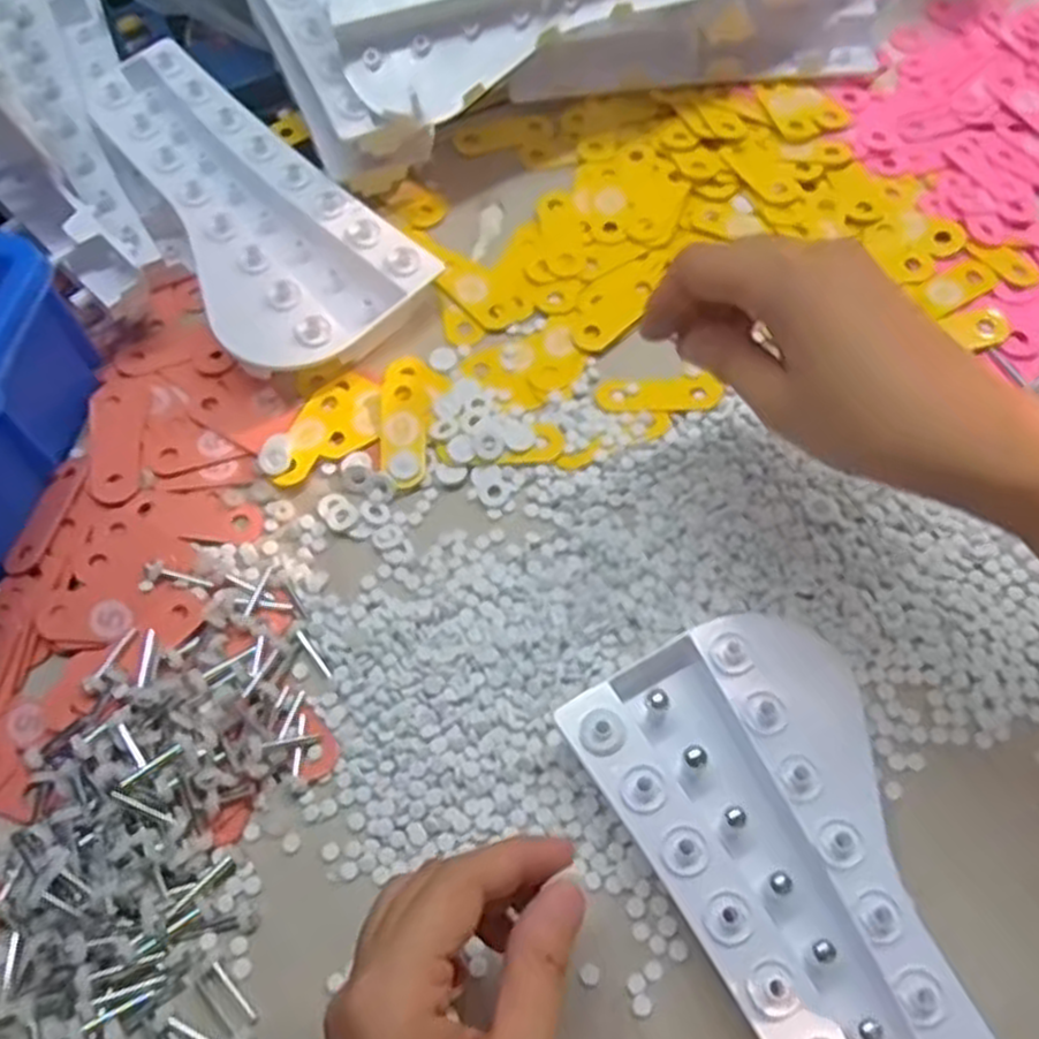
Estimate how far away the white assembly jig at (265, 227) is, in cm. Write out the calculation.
Edge pixels: (89, 89), (387, 337)
Actual span: about 21.8 cm
Span in pixels = sqrt((387 - 89)^2 + (337 - 89)^2) = 388 px
Focal length: about 900 px
Depth = focal length * actual span / span in pixels = 900 * 21.8 / 388 = 50.6 cm
